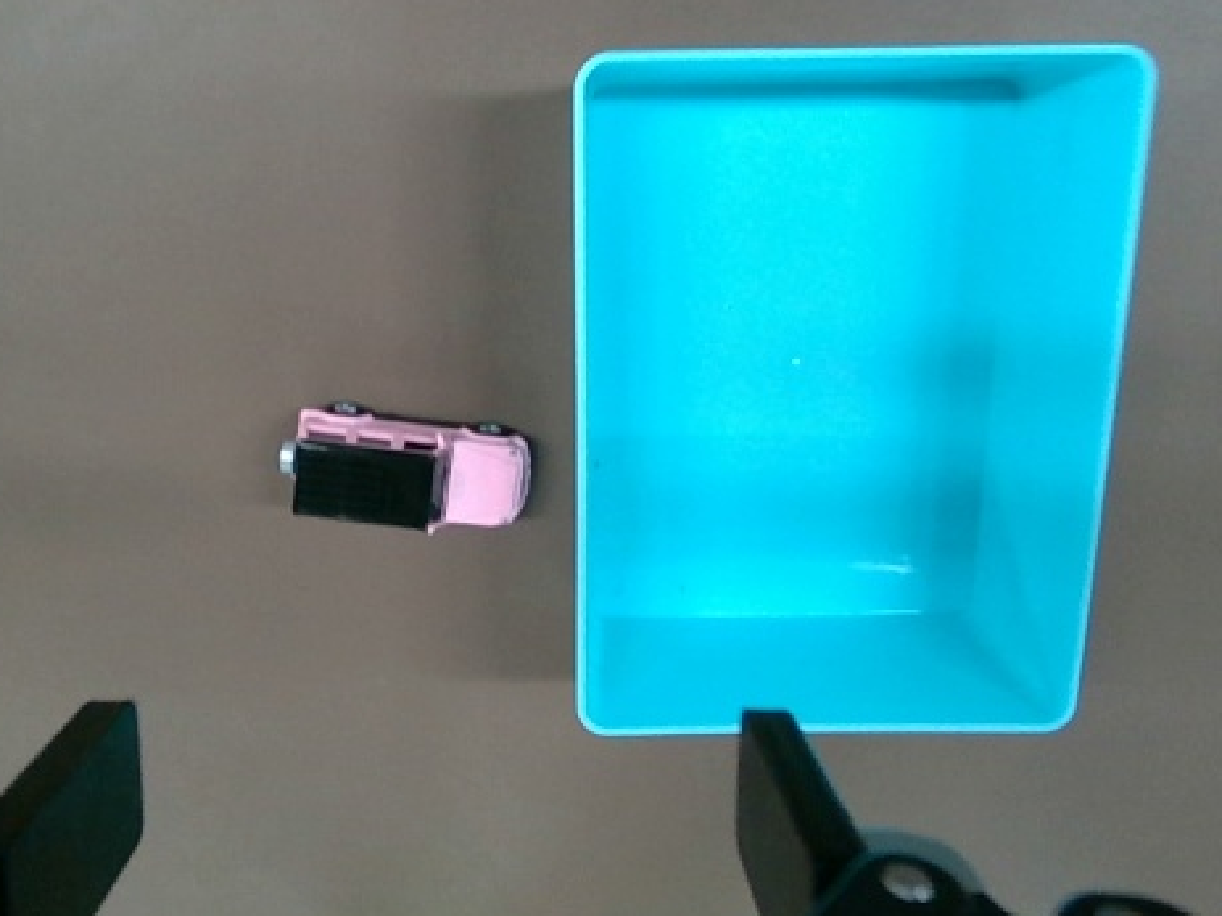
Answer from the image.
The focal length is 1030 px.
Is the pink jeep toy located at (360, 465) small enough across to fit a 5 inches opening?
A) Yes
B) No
A) Yes

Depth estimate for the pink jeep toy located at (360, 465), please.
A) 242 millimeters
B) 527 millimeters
B) 527 millimeters

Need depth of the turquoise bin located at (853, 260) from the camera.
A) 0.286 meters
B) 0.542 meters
B) 0.542 meters

